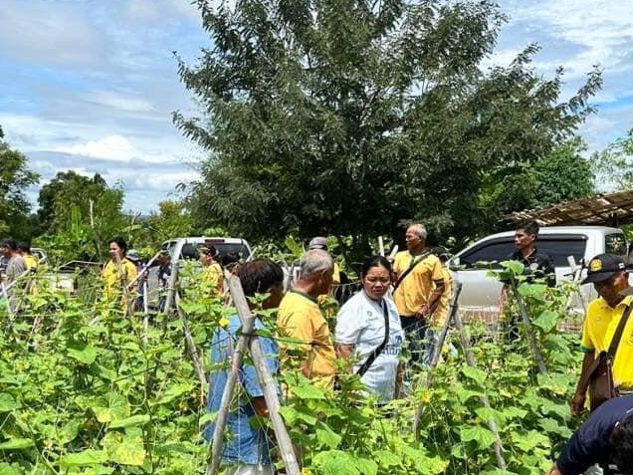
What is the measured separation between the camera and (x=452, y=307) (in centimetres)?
393

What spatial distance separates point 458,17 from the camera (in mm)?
14913

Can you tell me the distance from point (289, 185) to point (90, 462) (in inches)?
477

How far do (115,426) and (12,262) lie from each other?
19.4 feet

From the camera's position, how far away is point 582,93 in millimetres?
15767

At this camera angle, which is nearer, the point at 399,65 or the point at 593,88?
the point at 399,65

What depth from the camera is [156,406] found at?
2484mm

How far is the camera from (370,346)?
375 cm

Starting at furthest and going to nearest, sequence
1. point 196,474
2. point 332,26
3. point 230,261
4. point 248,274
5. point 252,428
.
point 332,26, point 230,261, point 248,274, point 252,428, point 196,474

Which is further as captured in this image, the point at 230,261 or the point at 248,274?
the point at 230,261

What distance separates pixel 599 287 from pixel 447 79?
35.3 feet

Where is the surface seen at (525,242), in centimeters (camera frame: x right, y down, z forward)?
(167, 6, 614)

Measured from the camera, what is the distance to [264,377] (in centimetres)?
212

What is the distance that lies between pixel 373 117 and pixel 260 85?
3140 millimetres

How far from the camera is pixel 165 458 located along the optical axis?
204cm

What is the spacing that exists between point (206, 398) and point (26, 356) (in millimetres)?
1097

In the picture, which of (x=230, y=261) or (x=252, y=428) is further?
(x=230, y=261)

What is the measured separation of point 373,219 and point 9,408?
39.6 feet

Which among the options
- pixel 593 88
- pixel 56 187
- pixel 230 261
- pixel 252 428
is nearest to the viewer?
pixel 252 428

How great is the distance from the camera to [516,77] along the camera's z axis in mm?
15230

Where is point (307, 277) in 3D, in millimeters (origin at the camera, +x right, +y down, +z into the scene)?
(-49, 188, 3357)

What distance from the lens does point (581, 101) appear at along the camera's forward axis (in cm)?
1580

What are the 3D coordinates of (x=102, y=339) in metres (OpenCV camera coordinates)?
(-1.22, 0.57, 3.94)
